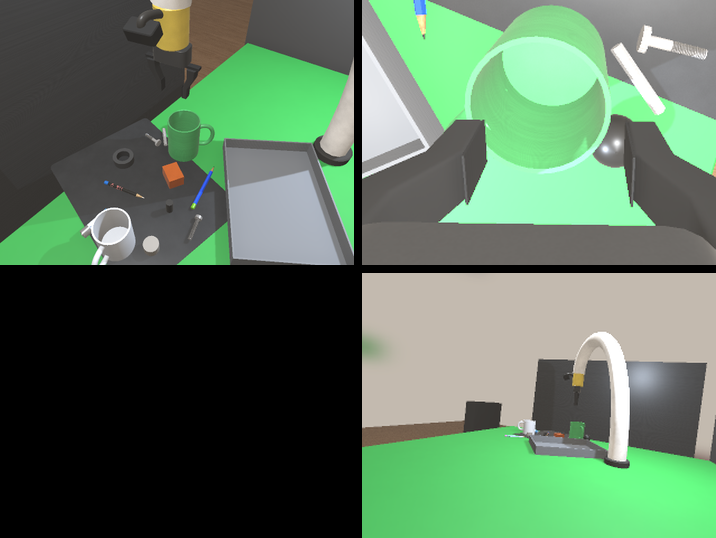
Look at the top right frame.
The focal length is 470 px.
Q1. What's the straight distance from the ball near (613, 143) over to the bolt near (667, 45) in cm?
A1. 7.9

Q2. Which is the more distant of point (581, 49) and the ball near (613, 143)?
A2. ball near (613, 143)

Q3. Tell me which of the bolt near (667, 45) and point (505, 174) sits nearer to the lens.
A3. bolt near (667, 45)

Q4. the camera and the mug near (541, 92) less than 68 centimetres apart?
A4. Yes.

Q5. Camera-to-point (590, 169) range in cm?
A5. 38.0

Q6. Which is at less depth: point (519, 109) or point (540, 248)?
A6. point (540, 248)

